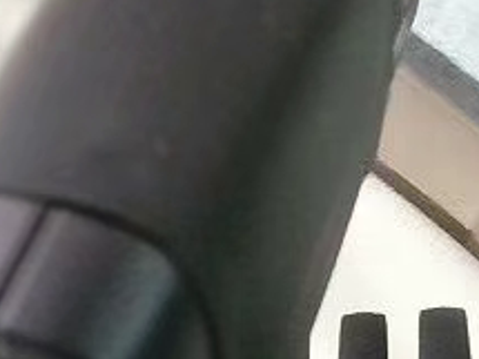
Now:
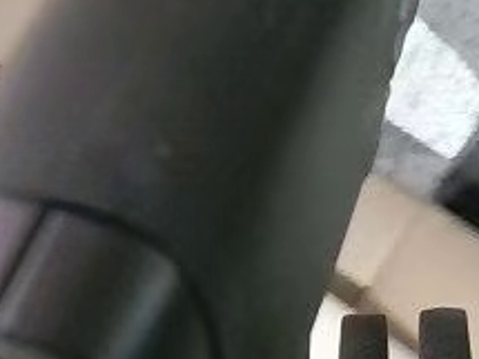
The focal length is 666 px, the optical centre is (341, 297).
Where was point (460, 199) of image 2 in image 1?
out of view
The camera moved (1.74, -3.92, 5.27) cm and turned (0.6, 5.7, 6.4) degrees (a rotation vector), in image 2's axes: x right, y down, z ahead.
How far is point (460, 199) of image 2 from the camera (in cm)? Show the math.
Match in image 1: out of view, so can't triangulate
Depth: about 57.7 cm
